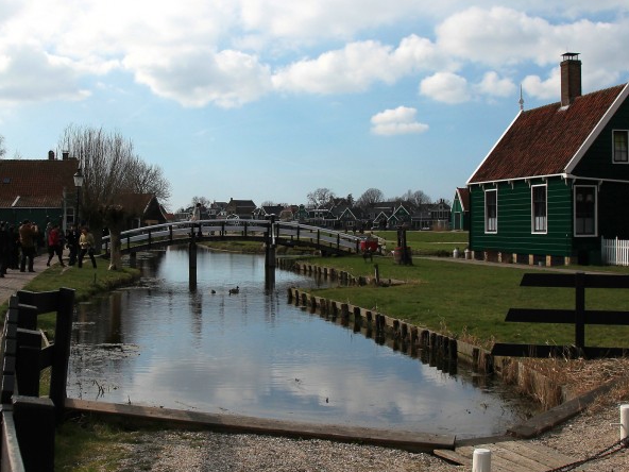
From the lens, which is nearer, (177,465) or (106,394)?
(177,465)

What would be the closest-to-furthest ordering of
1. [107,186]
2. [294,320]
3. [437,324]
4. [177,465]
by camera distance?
[177,465] → [437,324] → [294,320] → [107,186]

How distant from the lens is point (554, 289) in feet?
64.7

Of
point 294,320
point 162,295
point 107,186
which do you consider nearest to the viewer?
point 294,320

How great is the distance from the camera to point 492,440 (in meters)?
7.14

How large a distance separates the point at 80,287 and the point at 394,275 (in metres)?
10.1

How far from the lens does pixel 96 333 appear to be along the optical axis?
55.2ft

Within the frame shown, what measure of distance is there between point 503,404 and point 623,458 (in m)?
4.02

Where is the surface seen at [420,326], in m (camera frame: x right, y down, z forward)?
(2.10, 1.80, 15.17)

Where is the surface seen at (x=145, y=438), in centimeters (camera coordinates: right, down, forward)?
(-153, 183, 704)

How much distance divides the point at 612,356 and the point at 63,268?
22481mm

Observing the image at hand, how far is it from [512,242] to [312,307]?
1130 centimetres

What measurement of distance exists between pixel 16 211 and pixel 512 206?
138 feet

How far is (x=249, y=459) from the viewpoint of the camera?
6413mm

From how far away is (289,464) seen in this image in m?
6.31

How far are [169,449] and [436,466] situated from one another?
89.7 inches

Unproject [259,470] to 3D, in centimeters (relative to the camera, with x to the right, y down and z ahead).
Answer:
(-43, 185, 612)

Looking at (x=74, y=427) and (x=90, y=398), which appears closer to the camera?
(x=74, y=427)

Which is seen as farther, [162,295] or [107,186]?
[107,186]

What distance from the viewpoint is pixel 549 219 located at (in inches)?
1080

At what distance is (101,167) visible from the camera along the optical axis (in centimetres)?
5709

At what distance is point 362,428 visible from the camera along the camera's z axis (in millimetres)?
7370

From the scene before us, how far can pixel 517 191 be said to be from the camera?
29.6 m
